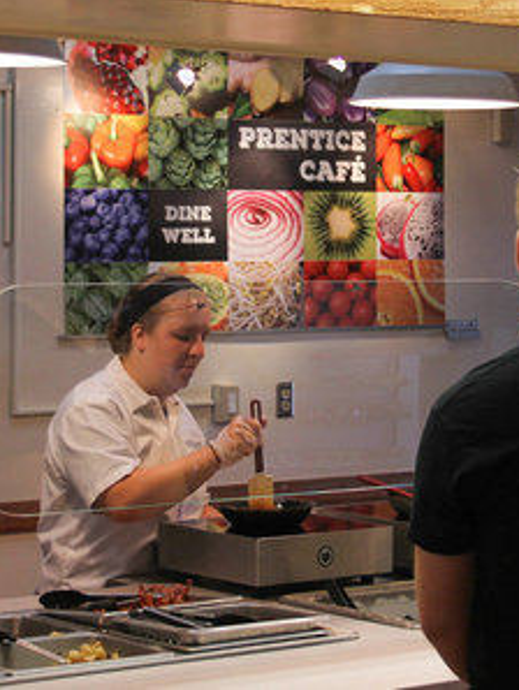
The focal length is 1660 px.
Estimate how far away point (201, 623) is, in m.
2.775
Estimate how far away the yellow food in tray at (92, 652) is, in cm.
260.5
